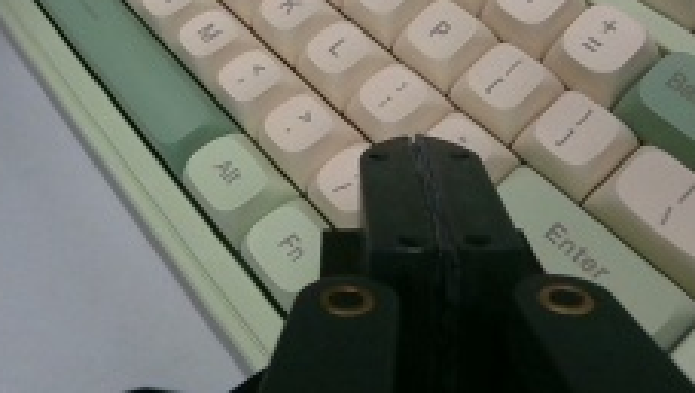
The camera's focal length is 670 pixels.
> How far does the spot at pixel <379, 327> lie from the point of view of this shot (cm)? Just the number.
7
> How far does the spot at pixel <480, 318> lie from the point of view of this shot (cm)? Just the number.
7
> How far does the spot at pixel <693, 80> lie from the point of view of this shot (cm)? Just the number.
12
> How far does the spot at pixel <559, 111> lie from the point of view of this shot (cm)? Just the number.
13
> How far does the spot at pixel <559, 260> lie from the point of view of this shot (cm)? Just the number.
12
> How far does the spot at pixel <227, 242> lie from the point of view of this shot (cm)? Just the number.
14
